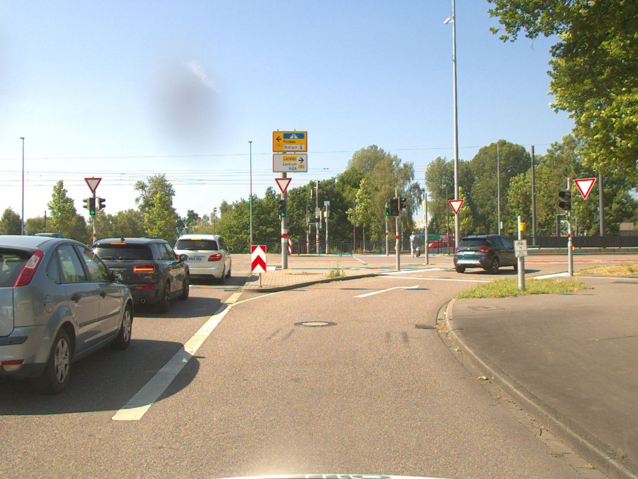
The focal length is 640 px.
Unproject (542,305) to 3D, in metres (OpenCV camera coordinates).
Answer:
(4.49, 1.25, 13.06)

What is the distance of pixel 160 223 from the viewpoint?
72112 millimetres

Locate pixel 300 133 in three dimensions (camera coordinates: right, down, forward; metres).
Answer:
(-0.89, -4.77, 30.53)

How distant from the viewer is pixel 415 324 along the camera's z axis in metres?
11.4

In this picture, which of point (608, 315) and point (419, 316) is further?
point (419, 316)

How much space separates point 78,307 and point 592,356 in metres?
5.74

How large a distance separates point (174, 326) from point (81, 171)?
2195cm

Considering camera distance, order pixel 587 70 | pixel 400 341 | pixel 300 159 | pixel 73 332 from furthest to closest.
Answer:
pixel 300 159 → pixel 587 70 → pixel 400 341 → pixel 73 332

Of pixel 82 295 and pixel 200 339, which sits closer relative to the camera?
pixel 82 295

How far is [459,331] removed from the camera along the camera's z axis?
32.0 feet

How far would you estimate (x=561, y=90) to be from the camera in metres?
12.2

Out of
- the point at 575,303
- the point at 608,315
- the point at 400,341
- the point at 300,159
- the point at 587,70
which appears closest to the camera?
the point at 400,341

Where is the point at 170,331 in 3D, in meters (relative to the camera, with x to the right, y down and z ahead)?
(-2.47, 1.45, 10.62)

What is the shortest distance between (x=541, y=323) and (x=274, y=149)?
21543 millimetres

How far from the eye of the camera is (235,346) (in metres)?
9.15

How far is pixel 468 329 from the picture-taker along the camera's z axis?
9948mm

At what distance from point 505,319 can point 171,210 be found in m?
66.2

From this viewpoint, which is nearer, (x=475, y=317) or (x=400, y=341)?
(x=400, y=341)

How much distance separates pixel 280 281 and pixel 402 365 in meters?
13.1

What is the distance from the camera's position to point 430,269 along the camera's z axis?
96.2 ft

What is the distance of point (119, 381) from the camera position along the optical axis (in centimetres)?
684

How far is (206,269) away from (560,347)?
13.8m

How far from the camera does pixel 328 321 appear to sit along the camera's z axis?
11.8m
